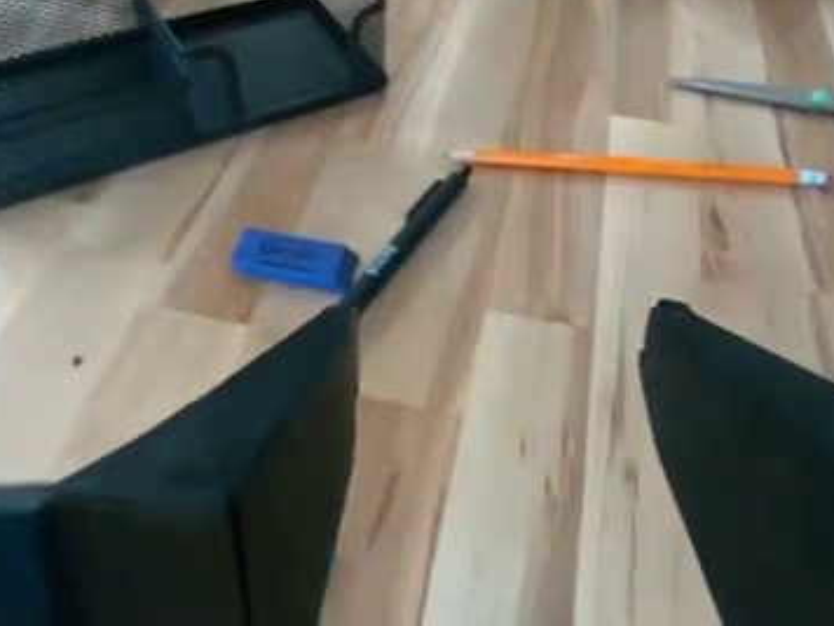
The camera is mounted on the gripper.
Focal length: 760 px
Q: If the blue eraser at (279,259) is the target, which direction of camera turn would worsen the aim, left or right?
A: right
Q: If this photo were rotated 90 degrees clockwise, would the blue eraser end up nearer the bottom or top?
A: top
